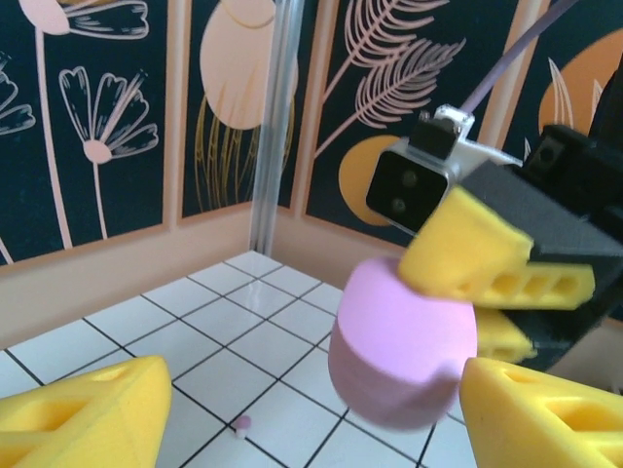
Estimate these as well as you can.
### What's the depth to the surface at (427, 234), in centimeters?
Somewhere near 12.8 centimeters.

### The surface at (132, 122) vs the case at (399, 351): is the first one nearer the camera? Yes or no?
no

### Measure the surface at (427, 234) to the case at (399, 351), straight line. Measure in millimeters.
Looks like 44 millimeters.

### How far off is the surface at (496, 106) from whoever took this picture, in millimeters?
Estimated at 632 millimeters.

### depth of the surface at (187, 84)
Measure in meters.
It's 0.631 meters away.

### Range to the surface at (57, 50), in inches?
About 17.9 inches.

